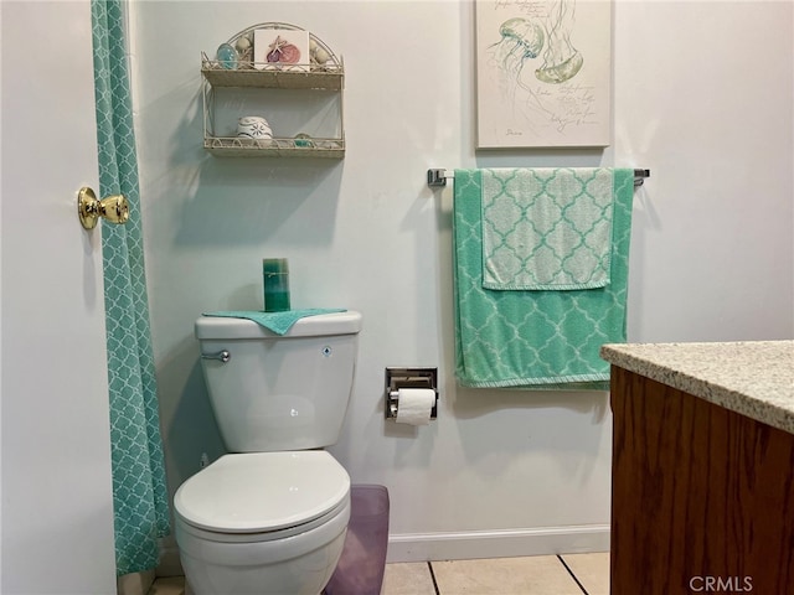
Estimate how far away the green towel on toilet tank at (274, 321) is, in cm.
130.1
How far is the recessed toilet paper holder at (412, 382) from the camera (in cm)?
154.3
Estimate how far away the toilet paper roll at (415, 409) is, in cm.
146.8
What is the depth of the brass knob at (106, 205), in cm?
71.4
